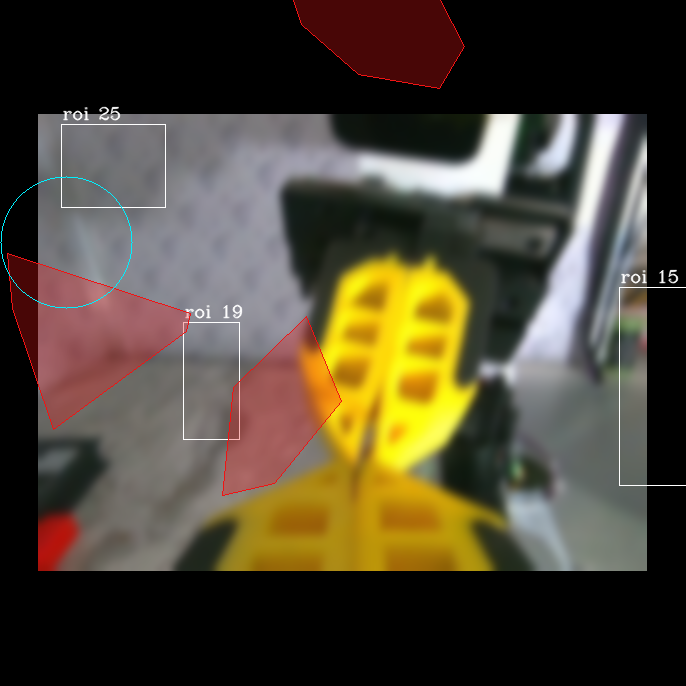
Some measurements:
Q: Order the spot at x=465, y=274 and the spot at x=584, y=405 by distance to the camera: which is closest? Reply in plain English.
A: Looking at the spot at x=465, y=274 and the spot at x=584, y=405, what sits nearer the lens is the spot at x=465, y=274.
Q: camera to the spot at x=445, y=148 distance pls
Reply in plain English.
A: In camera coordinates, the spot at x=445, y=148 has a depth of 11.1 centimetres.
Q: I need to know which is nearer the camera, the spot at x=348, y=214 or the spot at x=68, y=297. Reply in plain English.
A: Weighing the spot at x=348, y=214 against the spot at x=68, y=297 for camera distance, the nearer is the spot at x=348, y=214.
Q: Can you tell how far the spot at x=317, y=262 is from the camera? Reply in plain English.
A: The spot at x=317, y=262 sits 15.0 centimetres from the camera.
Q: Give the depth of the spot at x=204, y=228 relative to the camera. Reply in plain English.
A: Looking through the camera, the spot at x=204, y=228 is about 74.4 centimetres away.
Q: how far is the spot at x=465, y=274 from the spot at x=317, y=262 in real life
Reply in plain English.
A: Taking depth into account, the spot at x=317, y=262 and the spot at x=465, y=274 are 6.2 centimetres apart.
